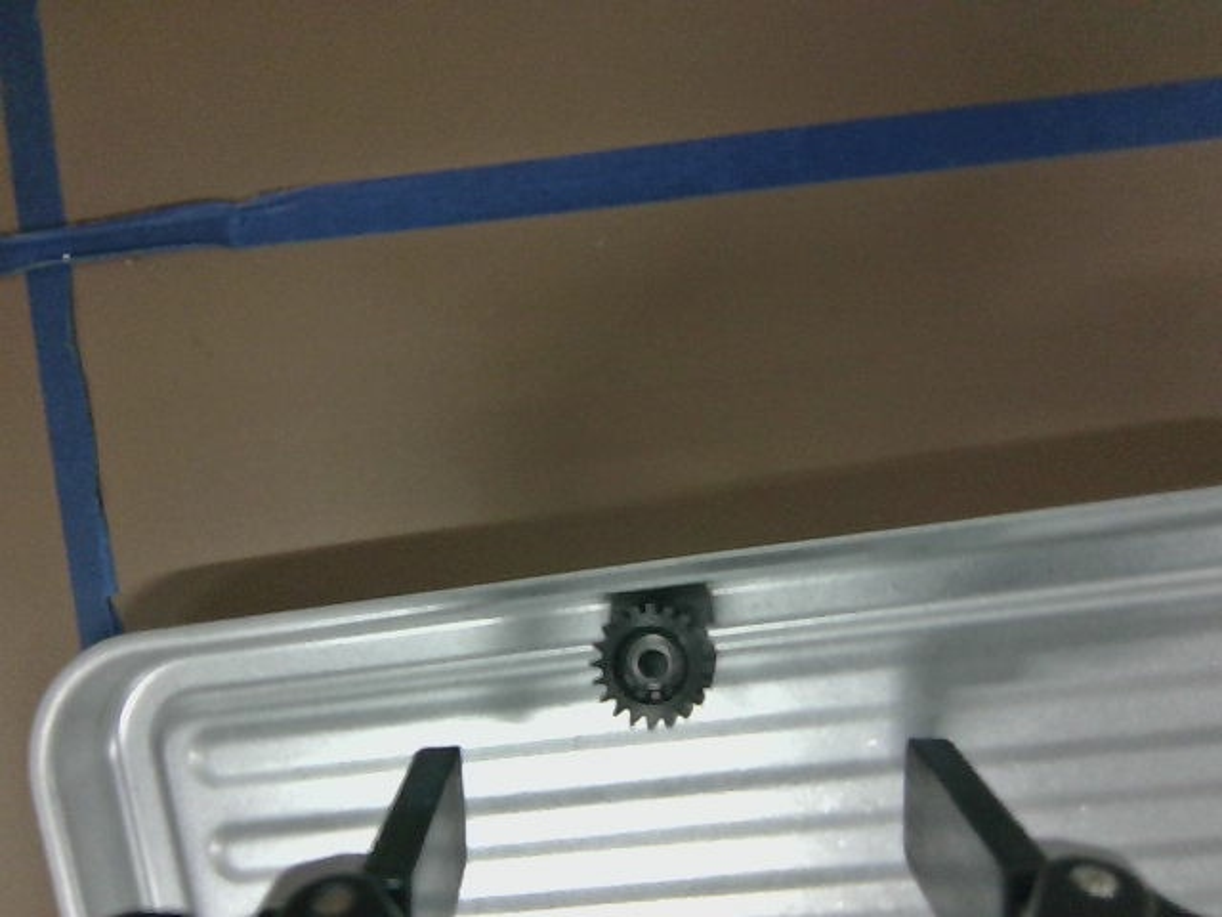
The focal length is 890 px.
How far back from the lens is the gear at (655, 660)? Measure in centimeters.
15.6
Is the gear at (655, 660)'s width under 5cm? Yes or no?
Yes
